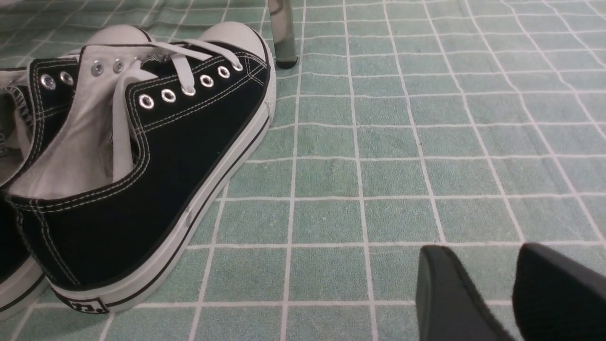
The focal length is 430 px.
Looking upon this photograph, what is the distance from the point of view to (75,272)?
0.22m

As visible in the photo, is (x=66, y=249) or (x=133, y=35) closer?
(x=66, y=249)

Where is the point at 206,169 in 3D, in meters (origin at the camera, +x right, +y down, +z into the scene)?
(-0.069, -0.006, 0.279)

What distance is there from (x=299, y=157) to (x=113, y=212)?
5.97 inches

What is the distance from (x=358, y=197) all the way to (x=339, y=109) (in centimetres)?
11.1

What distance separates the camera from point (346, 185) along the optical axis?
1.015ft

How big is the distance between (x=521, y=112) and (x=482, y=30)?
15.4 centimetres

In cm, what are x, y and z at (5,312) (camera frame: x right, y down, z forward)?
(-17.7, 7.8, 24.8)

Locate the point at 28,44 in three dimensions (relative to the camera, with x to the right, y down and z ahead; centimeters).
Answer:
(-36.7, -17.4, 55.7)

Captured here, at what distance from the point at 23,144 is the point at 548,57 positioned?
44.0 centimetres

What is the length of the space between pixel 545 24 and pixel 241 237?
15.89 inches

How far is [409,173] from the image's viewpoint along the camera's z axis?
12.33 inches

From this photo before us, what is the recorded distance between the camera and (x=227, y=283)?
0.844 feet

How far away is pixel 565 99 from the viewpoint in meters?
0.36

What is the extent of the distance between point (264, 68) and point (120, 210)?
169mm

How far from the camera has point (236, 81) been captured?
30.6 centimetres

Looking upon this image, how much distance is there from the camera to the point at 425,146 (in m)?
0.33

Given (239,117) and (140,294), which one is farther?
(239,117)

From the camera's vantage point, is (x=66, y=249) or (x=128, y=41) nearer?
(x=66, y=249)

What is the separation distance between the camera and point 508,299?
23.3 cm

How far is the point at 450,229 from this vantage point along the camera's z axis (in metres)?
0.27
